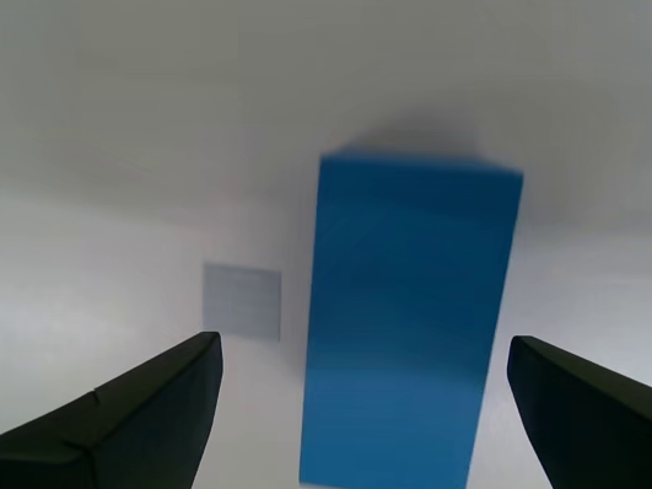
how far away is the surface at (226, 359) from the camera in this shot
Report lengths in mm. about 158mm
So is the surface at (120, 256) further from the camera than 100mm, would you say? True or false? true
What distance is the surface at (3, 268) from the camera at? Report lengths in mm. about 158mm
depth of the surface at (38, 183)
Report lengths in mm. about 149mm
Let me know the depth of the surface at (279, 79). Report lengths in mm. about 134mm
